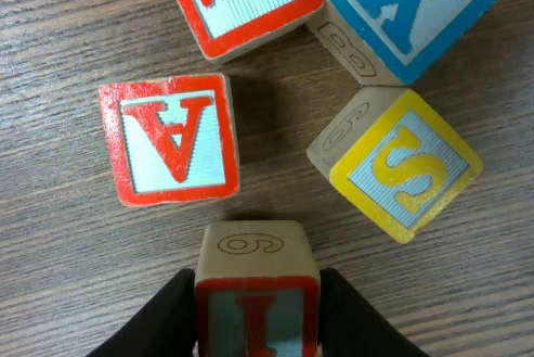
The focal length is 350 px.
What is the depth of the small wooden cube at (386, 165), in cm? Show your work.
Actual span ~ 2.9 cm
Opposite edges: (352, 202), (436, 114)
Span in pixels = sqrt((436 - 352)**2 + (202 - 114)**2) = 122 px
Depth = focal length * actual span / span in pixels = 350 * 2.9 / 122 = 8.3 cm
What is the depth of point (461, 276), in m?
0.130
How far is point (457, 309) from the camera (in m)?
0.134
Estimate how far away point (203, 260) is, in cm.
8.9
